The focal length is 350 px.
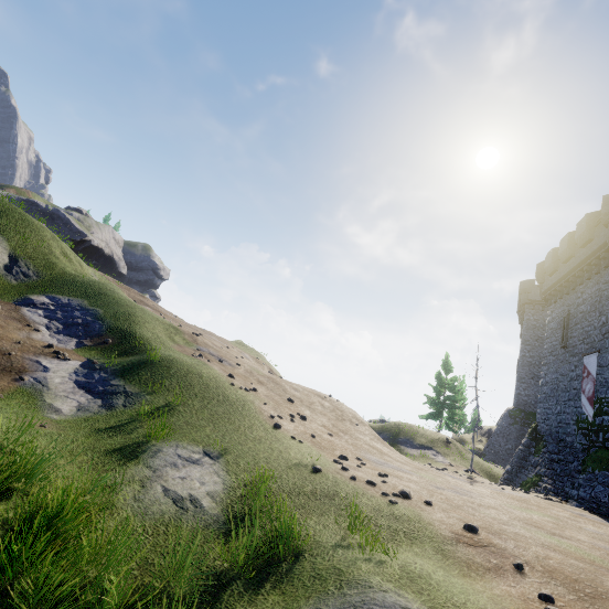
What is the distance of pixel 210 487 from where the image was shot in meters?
7.23

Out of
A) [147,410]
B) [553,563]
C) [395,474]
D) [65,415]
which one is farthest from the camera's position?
[395,474]

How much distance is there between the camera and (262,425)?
11.2 meters

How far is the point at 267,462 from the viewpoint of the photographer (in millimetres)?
8845

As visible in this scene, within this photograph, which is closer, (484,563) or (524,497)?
(484,563)

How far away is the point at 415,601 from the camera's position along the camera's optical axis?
4.47 m

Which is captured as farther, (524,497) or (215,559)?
(524,497)

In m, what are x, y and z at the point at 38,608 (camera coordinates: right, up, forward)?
(-2.98, -3.40, 3.81)

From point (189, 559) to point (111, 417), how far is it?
5.40 meters

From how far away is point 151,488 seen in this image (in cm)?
670

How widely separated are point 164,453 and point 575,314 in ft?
88.0

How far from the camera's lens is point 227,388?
13.1 metres

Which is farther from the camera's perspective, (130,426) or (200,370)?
(200,370)

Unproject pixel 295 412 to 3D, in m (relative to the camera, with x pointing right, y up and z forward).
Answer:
(-0.42, -4.52, 14.70)

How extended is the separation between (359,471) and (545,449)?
20424 millimetres

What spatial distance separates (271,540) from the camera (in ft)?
20.1

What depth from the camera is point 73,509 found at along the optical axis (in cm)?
467

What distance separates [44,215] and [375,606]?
69.4m

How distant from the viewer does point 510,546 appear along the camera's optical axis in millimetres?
6776

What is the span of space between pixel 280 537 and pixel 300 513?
4.29 ft

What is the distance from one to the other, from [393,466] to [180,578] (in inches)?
384

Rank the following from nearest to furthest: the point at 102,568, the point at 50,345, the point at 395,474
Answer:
the point at 102,568, the point at 395,474, the point at 50,345

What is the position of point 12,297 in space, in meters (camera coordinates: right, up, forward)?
(-13.41, 0.30, 15.79)
